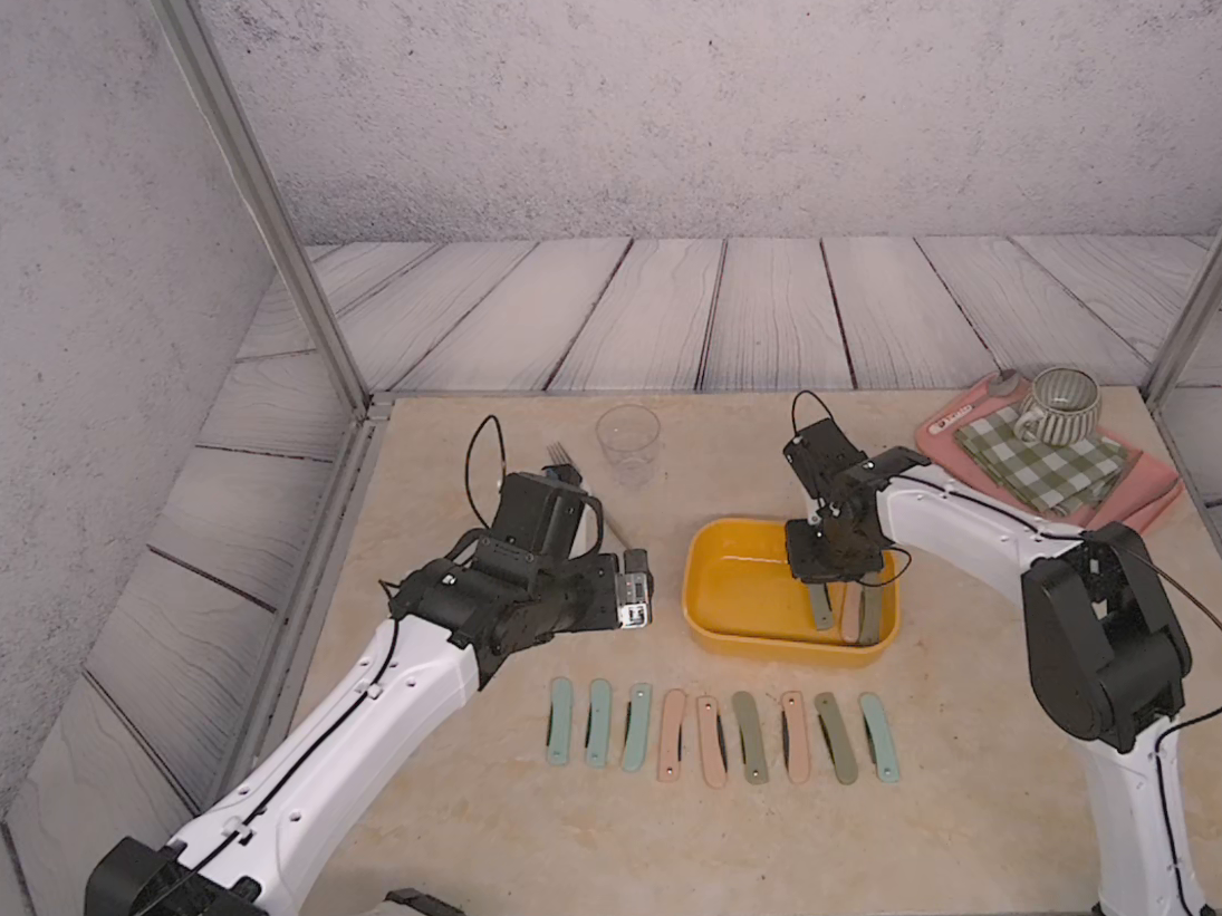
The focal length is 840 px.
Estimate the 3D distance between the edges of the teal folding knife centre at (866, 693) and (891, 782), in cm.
9.4
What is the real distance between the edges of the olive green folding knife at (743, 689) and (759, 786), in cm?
10.3
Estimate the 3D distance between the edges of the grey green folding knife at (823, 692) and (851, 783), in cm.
9.6
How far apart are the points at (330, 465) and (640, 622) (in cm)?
69.8
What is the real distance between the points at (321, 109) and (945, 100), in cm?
70.1
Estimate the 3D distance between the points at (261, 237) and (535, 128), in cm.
37.0
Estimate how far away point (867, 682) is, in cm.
94.8
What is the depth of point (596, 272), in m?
1.118
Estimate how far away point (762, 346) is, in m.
1.214
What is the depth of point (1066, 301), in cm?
116.2
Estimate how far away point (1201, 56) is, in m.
0.906
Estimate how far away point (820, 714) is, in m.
0.918
